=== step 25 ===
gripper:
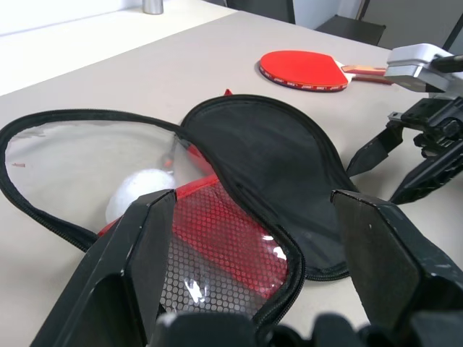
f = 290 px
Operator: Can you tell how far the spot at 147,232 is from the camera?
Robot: 0.070 m
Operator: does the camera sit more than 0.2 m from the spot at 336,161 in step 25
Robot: yes
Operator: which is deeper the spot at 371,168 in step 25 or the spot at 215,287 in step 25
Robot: the spot at 371,168 in step 25
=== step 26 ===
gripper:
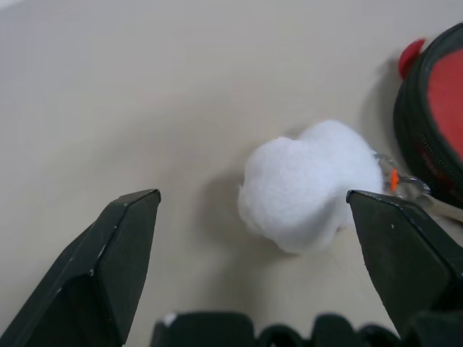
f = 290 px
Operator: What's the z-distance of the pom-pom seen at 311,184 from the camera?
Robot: 0.109 m
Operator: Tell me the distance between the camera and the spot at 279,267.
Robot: 0.130 m
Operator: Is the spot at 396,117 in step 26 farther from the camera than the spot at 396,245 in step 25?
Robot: yes
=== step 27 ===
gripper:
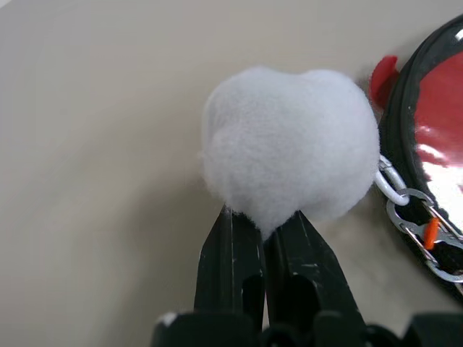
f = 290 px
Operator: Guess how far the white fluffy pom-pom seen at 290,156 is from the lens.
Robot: 0.065 m
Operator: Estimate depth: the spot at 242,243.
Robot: 0.064 m
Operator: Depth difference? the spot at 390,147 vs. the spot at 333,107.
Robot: 0.060 m
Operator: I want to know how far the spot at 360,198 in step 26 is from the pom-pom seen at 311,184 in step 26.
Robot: 0.019 m
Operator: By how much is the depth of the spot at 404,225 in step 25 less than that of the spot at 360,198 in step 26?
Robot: 0.027 m
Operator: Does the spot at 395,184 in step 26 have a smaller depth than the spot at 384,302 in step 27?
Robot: no
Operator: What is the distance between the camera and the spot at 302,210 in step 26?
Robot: 0.110 m
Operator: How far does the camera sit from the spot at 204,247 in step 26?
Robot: 0.137 m
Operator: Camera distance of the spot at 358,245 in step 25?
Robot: 0.084 m
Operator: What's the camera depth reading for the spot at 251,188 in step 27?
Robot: 0.064 m
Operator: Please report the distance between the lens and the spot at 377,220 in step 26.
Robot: 0.084 m
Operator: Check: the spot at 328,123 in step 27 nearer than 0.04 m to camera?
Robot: no
